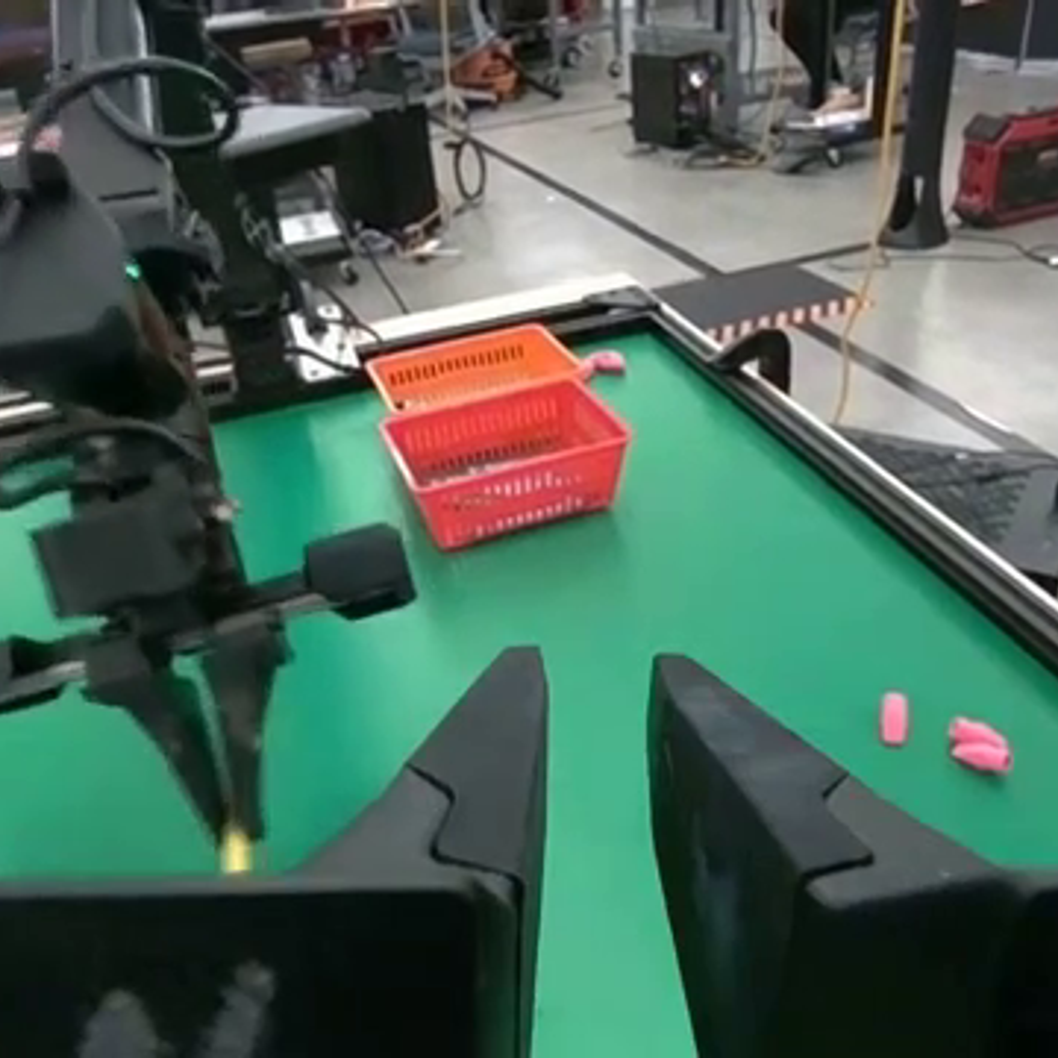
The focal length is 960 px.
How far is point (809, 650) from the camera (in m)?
0.519
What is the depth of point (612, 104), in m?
5.407
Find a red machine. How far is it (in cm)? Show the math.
Location: (1030, 166)
Opposite edges: (1026, 112), (1040, 217)
Size in the image = sqrt((1040 - 1026)^2 + (217 - 112)^2) = 106 px
Actual size: about 38.9 cm
Distance from the camera = focal length * actual size / size in the image = 960 * 38.9 / 106 = 352.3 cm
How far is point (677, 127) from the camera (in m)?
4.596
